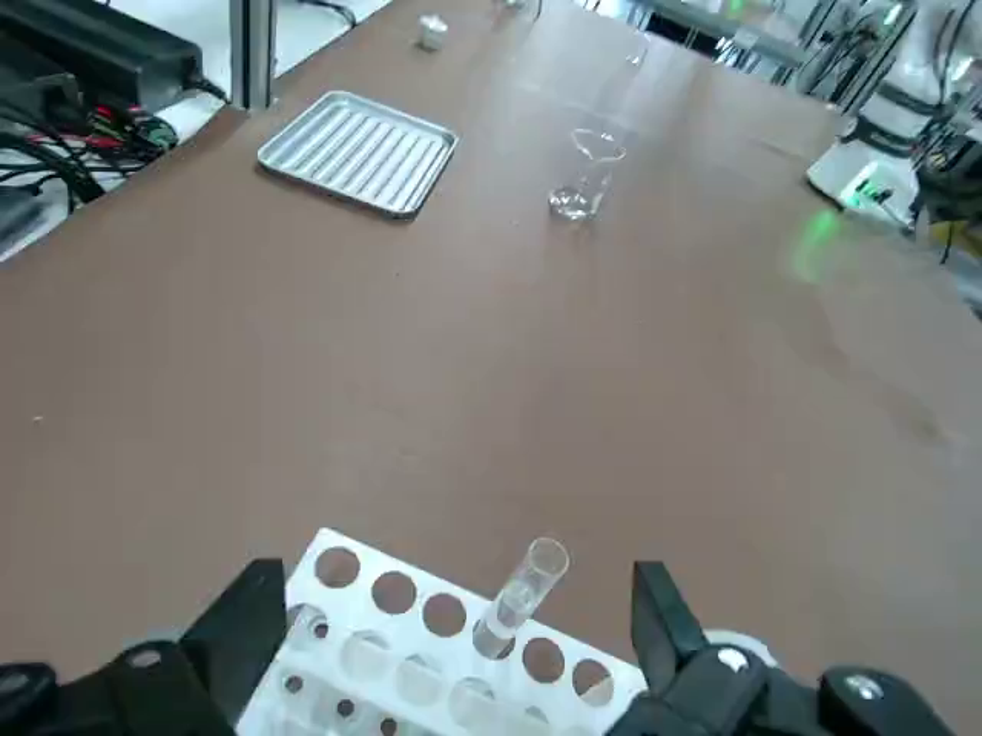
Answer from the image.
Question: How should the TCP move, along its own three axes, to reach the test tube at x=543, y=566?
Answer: right 2.8 cm, down 4.4 cm, forward 9.5 cm

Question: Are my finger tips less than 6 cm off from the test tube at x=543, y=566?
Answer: no

